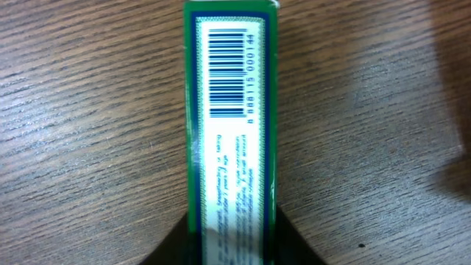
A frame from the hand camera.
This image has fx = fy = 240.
How far away from the fingertips is the green box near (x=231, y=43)? Answer in a sentence.
I estimate 6.6 cm.
